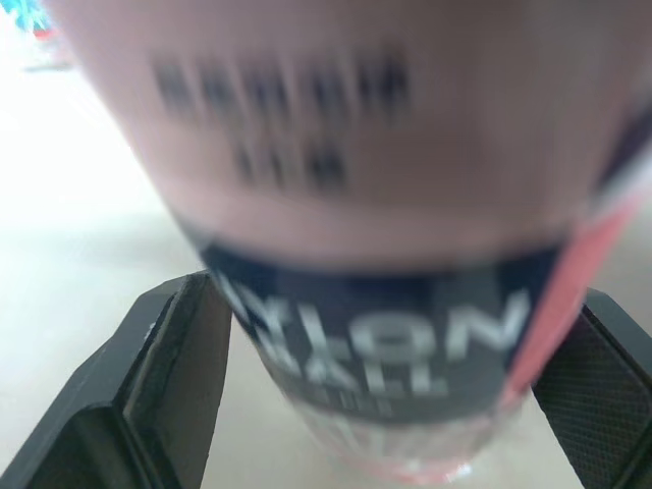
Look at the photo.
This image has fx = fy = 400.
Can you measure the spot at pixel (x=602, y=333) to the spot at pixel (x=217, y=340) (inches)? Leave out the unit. 2.8
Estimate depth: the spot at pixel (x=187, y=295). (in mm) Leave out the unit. 73
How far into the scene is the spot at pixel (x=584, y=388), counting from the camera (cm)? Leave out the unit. 6.9
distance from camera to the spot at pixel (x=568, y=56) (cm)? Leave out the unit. 3.6
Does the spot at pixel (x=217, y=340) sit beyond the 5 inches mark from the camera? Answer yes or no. no
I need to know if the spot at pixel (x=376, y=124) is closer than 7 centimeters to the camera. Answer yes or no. yes
